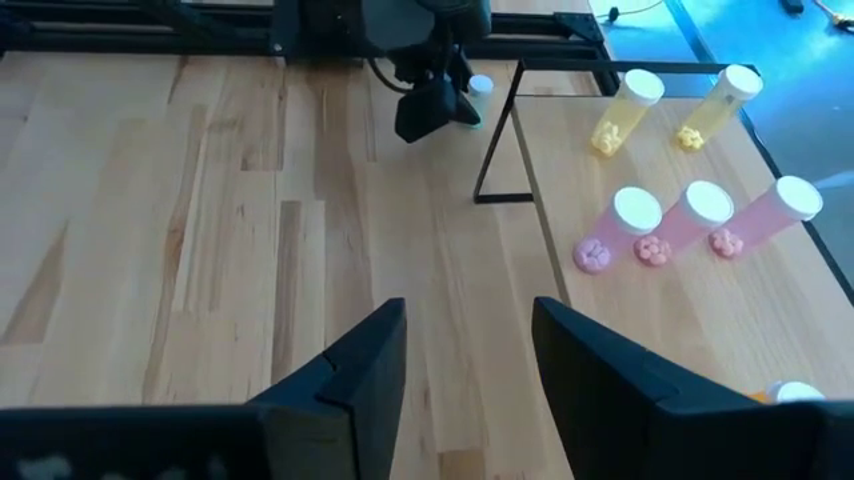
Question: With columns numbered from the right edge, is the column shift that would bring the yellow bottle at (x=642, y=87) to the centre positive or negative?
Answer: Positive.

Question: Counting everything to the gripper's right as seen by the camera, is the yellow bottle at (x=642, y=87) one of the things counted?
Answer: Yes.

